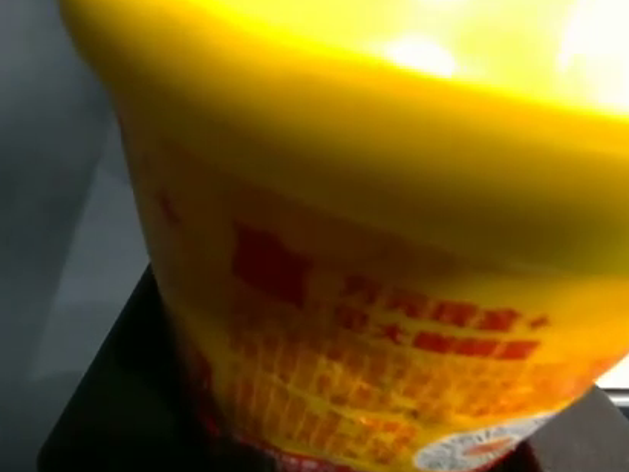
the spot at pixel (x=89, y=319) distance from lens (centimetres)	22.7
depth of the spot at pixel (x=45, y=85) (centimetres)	32.7
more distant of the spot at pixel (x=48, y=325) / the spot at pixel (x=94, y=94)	spot at pixel (x=94, y=94)
